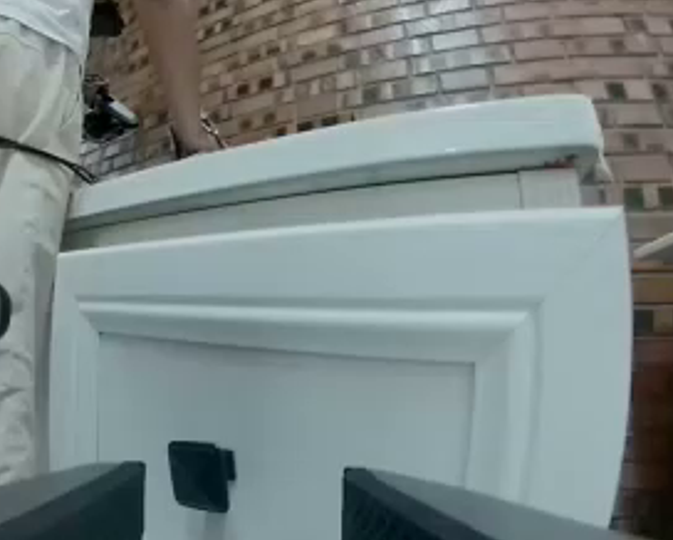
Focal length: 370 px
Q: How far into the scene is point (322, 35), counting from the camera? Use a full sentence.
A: The estimated depth of point (322, 35) from the camera is 97.7 centimetres.
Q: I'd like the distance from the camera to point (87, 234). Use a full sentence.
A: Seen from the camera, point (87, 234) lies at a depth of 49.3 centimetres.
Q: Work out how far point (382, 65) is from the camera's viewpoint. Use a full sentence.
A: From the viewpoint of this photo, point (382, 65) is 90.5 centimetres away.
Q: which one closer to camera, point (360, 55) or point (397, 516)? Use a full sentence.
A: Of the two, point (360, 55) and point (397, 516), the one nearest the camera is point (397, 516).
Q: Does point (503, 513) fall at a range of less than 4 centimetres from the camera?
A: no
